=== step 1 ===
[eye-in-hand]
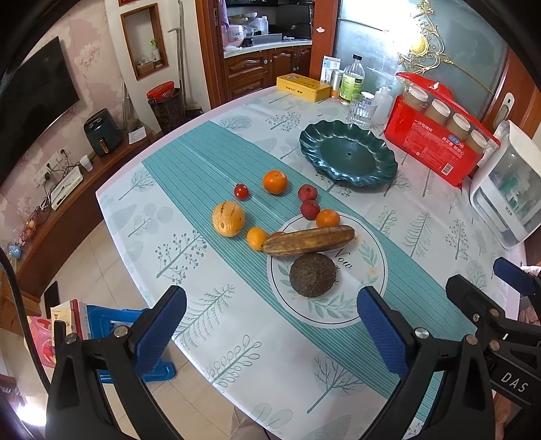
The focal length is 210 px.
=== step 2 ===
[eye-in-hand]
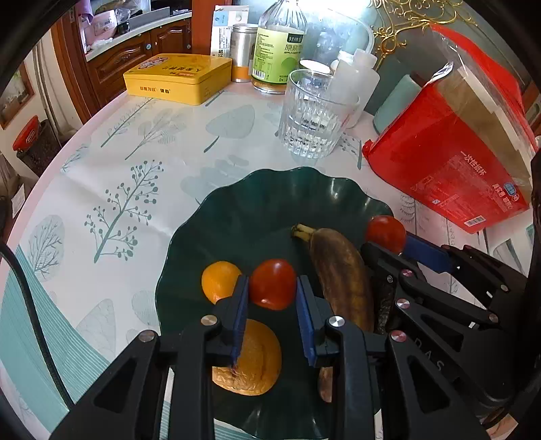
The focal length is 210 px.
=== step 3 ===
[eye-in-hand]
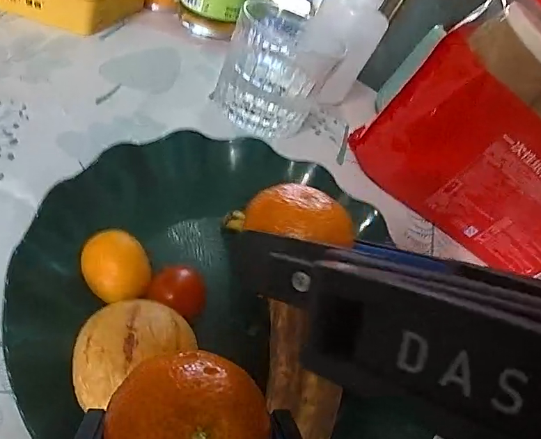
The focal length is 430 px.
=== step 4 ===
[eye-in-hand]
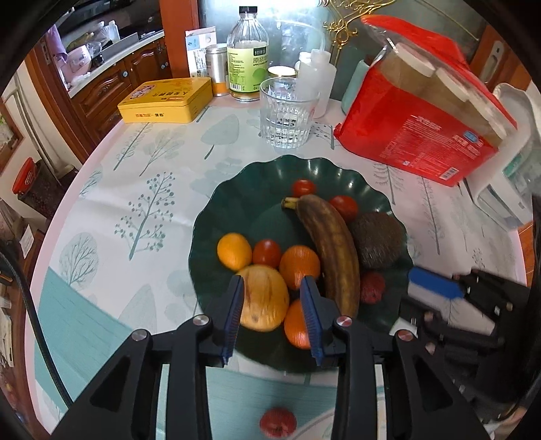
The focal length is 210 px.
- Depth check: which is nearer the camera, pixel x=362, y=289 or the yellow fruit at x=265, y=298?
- the yellow fruit at x=265, y=298
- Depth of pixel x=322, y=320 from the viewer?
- roughly 3.2 in
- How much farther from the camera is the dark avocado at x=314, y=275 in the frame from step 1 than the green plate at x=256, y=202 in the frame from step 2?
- 2.6 in
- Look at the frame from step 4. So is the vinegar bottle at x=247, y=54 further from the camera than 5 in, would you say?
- yes
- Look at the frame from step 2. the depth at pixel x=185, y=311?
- roughly 5.4 in
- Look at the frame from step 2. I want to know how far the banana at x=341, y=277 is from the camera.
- roughly 5.1 in
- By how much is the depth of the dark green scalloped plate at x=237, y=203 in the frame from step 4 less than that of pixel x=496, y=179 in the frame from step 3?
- 2.8 in
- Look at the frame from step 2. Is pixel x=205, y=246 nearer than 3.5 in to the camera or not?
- no
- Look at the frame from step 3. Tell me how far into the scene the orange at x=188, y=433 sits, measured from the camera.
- roughly 3.3 in
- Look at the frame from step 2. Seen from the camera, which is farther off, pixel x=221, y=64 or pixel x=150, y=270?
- pixel x=221, y=64
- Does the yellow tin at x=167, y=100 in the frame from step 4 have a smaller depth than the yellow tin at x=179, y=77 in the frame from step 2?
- no
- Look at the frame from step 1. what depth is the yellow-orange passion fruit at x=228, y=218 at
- roughly 12.0 in
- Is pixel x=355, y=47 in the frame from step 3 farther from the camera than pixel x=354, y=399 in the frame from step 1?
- yes
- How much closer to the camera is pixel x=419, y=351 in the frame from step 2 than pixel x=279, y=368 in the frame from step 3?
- 4.9 in
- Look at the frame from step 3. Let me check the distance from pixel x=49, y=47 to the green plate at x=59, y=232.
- roughly 8.4 in
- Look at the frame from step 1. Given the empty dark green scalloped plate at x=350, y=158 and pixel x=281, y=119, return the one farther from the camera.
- pixel x=281, y=119
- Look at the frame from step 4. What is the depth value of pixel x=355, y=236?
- roughly 7.3 in
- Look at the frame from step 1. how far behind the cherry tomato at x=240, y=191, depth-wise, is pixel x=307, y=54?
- roughly 45.0 in
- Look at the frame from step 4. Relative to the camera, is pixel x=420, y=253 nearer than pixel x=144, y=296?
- no
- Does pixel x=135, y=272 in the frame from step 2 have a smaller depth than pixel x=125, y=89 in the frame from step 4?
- yes
